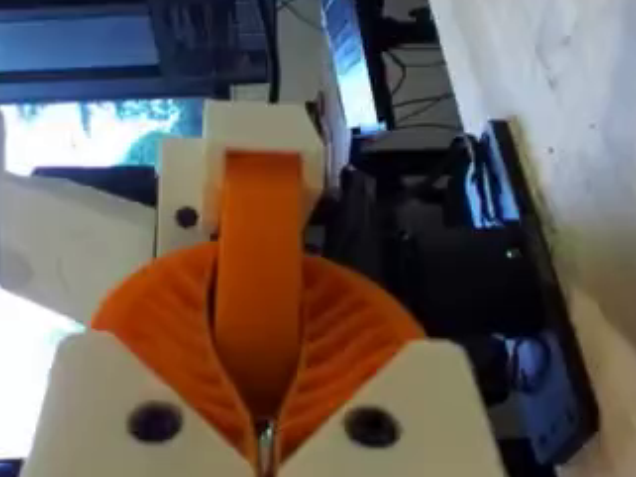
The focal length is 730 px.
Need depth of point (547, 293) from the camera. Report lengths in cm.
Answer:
40
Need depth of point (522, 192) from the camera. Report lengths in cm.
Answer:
43
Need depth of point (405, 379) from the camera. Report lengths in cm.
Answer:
14
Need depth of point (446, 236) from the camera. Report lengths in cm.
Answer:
43
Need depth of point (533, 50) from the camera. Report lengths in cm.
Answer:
42
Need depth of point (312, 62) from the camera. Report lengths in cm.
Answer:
272
